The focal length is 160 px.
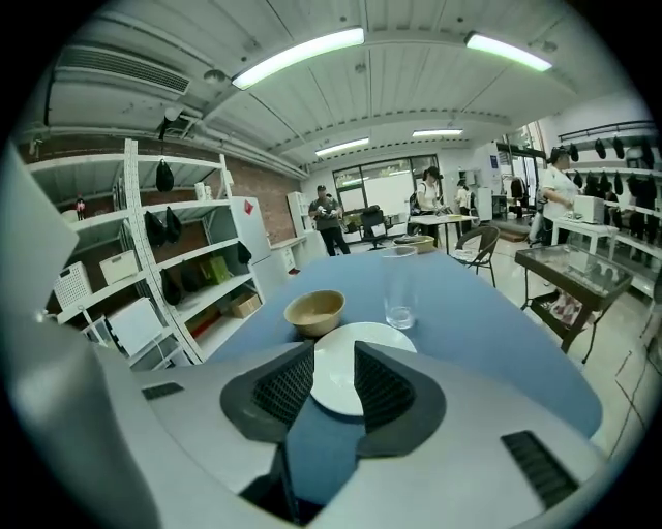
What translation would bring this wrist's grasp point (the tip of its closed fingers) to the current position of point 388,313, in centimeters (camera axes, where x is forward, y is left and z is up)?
(15.5, -10.4, -3.1)

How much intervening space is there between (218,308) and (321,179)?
469.9cm

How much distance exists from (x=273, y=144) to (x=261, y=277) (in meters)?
2.93

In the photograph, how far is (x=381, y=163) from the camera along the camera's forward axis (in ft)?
14.26

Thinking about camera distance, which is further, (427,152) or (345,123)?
(427,152)

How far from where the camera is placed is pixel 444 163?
12.184 feet

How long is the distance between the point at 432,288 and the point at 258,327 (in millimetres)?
438

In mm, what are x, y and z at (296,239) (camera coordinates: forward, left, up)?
(3319, 808, 585)

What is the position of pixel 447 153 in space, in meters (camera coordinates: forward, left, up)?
(3.567, -3.515, 3.488)

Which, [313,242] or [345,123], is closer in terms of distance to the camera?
[345,123]

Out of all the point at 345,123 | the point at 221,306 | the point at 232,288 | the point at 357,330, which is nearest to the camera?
the point at 357,330

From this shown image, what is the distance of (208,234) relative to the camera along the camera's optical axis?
166.9 centimetres

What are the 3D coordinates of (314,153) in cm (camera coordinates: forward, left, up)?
(377.1, 51.4, 312.7)

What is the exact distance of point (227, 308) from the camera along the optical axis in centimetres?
177.3

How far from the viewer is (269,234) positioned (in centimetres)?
308.5

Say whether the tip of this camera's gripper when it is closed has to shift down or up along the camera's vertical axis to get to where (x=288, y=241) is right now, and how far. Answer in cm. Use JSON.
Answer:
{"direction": "up", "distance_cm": 58.5}

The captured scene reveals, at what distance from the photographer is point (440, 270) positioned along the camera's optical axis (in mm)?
425

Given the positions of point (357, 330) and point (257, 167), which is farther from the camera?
point (257, 167)

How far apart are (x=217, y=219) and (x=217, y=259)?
1.676 feet

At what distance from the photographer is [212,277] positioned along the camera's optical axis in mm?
1493

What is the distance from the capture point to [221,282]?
59.99 inches

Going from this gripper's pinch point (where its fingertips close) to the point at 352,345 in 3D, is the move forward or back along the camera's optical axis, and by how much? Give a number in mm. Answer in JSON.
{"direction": "forward", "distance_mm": 131}

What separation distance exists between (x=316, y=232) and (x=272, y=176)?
70.19 inches

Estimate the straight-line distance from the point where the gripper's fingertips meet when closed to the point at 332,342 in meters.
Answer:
0.16

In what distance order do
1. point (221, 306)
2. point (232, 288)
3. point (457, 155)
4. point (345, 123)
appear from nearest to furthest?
point (232, 288) < point (221, 306) < point (345, 123) < point (457, 155)

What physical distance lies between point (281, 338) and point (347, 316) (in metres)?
0.15

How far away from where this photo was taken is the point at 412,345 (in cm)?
19.9
